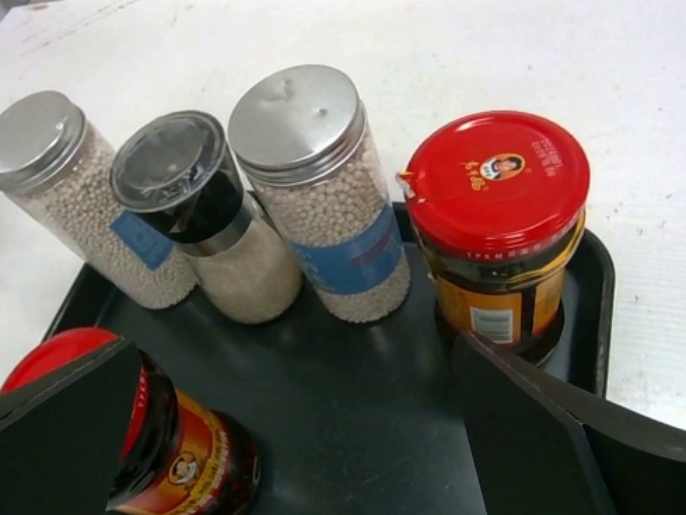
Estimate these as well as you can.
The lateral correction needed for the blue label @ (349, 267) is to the right.
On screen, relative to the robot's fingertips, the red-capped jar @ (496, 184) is higher.
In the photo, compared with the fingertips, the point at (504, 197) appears higher.
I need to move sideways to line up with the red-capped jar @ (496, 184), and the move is 71 mm to the right.
